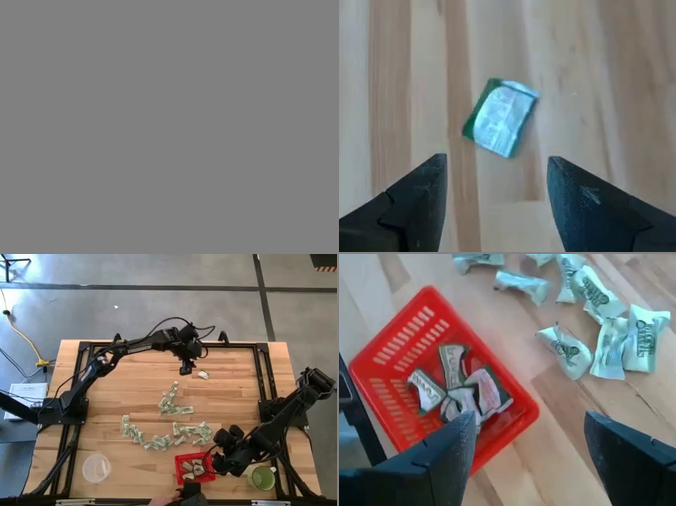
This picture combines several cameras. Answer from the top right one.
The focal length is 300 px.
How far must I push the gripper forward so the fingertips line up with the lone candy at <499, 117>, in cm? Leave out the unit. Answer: 10.1
